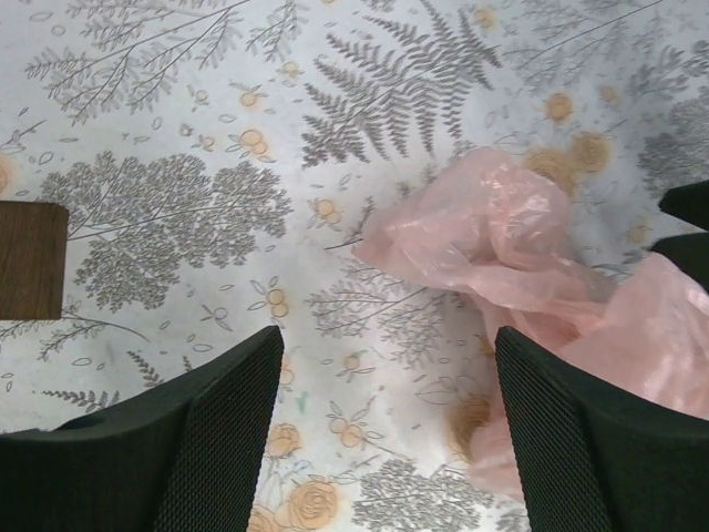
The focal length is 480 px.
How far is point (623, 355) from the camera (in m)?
0.21
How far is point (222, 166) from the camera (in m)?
0.28
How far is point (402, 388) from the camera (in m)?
0.29
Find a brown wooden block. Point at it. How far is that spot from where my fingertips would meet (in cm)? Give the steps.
Where the fingertips would meet: pixel (390, 331), depth ~ 14.9 cm
Brown wooden block: pixel (23, 258), depth ~ 23.4 cm
Ahead = object depth - fingertip depth = 23.4 - 14.9 = 8.5 cm
Right of the fingertips ~ -18.3 cm
Down from the fingertips ~ -2.5 cm
Distance = sqrt(ahead**2 + right**2 + down**2) = sqrt(8.5**2 + (-18.3)**2 + (-2.5)**2) = 20.3 cm
